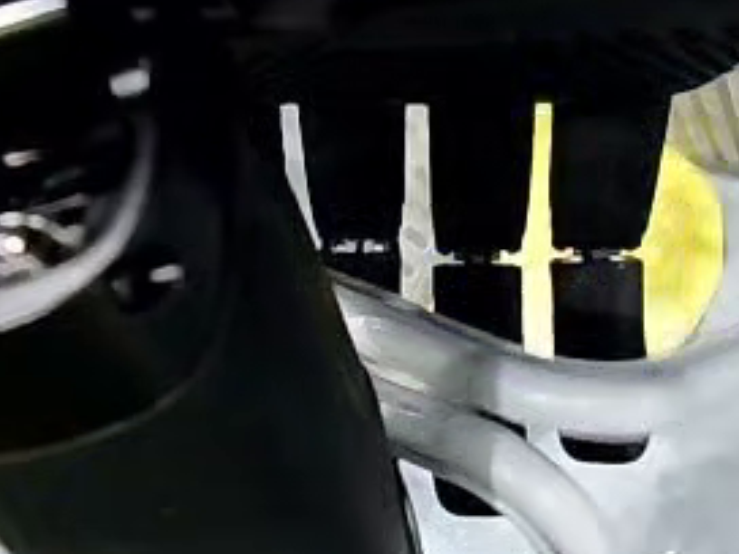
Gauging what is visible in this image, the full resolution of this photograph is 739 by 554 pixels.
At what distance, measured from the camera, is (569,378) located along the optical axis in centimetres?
9.7

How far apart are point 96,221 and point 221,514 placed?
26mm

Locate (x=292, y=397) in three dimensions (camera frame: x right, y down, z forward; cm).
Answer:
(-0.6, 1.0, 6.4)

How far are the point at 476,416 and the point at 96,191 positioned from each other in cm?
5.4

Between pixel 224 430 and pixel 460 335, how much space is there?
43mm

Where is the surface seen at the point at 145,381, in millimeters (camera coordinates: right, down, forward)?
(-15, 7, 57)

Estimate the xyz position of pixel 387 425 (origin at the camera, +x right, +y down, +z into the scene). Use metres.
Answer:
(0.002, 0.017, 0.094)

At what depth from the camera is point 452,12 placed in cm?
5.8

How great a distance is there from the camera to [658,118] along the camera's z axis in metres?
0.10

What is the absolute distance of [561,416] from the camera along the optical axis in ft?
0.32

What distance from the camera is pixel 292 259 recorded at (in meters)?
0.06

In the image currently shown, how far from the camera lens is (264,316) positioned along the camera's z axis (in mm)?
61

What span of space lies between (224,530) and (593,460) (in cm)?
7.5

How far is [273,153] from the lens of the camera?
68 millimetres

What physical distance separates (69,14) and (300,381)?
3.0cm

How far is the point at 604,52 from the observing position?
7.0cm

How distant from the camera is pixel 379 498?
7.7 cm
